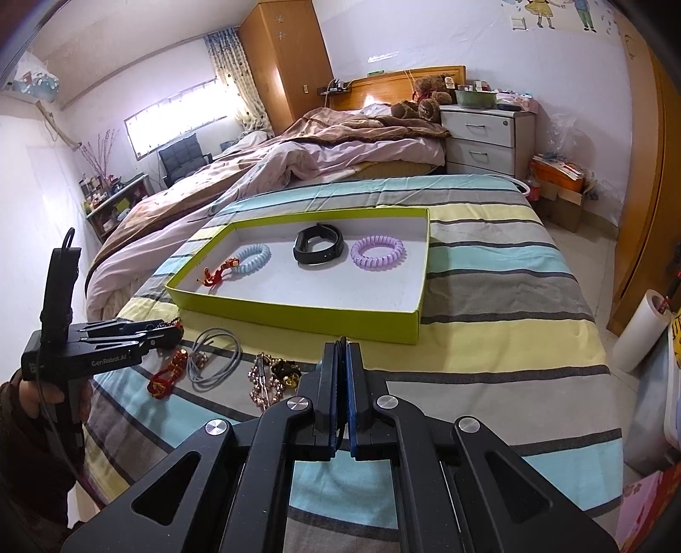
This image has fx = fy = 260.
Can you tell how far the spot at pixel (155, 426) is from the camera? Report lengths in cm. 15.7 cm, roughly.
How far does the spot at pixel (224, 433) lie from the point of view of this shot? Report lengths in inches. 2.4 in from the camera.
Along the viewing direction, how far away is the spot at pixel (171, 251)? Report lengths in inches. 26.4 in from the camera.
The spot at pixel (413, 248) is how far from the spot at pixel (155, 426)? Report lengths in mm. ~300 mm
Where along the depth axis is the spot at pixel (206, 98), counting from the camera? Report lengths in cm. I'd estimate 209.8 cm.
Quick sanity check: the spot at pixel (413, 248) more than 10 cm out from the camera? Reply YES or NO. YES.
